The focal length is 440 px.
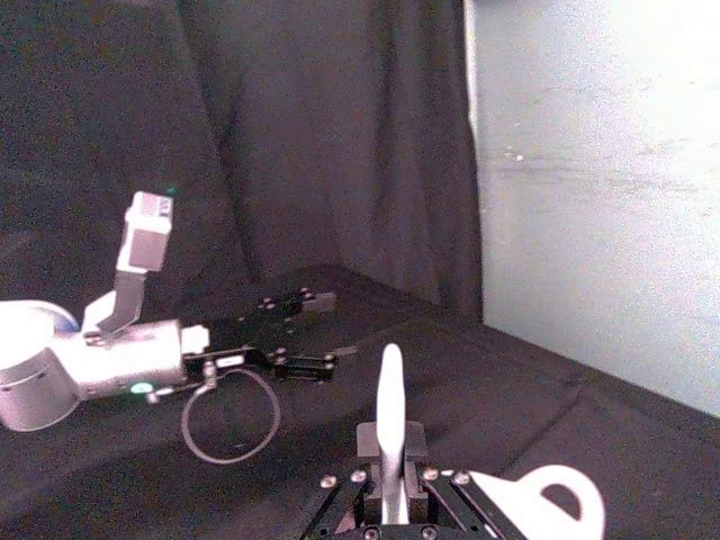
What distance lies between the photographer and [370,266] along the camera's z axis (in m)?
0.970

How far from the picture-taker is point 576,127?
73.5 cm

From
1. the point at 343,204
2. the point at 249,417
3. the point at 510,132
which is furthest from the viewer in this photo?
the point at 343,204

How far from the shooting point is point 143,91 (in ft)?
2.296

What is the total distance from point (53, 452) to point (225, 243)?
1.499 ft

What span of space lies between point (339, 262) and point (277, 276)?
13.9 cm

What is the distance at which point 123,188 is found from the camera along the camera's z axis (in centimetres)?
73.2

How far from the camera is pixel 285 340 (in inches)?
15.89

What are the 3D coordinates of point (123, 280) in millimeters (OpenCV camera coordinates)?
(-170, 7, 317)

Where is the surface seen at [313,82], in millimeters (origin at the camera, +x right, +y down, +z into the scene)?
(-84, -343, 806)

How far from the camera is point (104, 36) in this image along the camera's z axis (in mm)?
656

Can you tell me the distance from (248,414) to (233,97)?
0.542 m

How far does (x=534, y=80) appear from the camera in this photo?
0.768 metres

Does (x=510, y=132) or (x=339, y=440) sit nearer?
(x=339, y=440)

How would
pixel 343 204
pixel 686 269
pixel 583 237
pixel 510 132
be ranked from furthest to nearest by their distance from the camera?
pixel 343 204
pixel 510 132
pixel 583 237
pixel 686 269

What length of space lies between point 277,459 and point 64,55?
25.56 inches

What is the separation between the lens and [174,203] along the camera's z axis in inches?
30.48

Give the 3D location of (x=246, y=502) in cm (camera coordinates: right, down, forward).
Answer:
(-9.6, 19.9, 37.8)

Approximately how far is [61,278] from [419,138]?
69.3 cm

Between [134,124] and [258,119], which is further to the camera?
[258,119]

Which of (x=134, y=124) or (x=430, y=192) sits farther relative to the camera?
(x=430, y=192)

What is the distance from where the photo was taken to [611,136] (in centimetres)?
69.5

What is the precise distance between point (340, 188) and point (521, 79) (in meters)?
0.389
